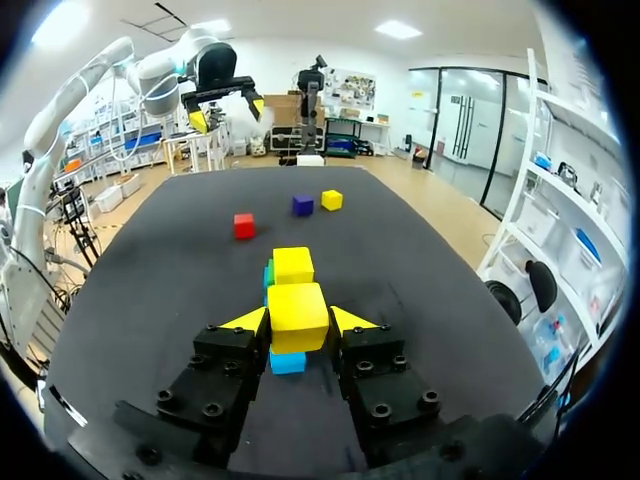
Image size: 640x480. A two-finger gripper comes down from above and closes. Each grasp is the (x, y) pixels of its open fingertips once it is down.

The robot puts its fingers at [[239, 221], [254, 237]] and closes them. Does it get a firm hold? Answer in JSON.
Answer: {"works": true}

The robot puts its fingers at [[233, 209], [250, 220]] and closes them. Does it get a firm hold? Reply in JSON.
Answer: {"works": false, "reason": "misses"}

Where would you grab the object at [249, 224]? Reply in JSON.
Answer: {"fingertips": [[230, 231], [260, 228]]}

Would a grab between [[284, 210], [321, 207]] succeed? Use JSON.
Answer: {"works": true}

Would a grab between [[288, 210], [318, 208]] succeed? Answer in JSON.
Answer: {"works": true}

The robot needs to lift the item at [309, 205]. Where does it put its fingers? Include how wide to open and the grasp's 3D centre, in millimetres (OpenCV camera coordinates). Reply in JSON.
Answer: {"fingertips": [[287, 208], [318, 209]], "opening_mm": 59, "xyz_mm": [-6, -48, 412]}

